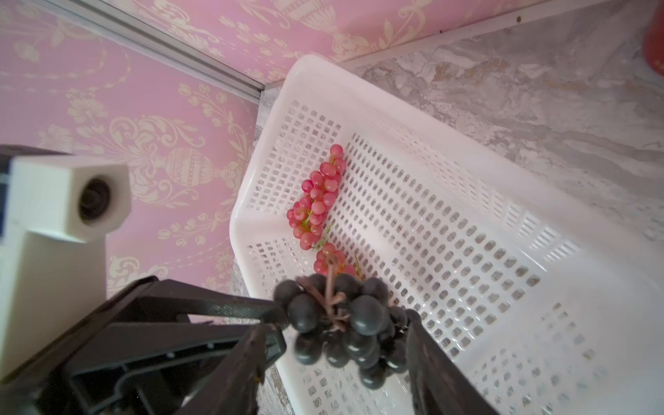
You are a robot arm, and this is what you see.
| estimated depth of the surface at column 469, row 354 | 22 centimeters |
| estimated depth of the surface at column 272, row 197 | 35 centimeters |
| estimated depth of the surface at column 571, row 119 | 19 centimeters |
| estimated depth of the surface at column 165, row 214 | 51 centimeters |
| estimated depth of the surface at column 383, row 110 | 19 centimeters |
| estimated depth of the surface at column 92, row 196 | 11 centimeters |
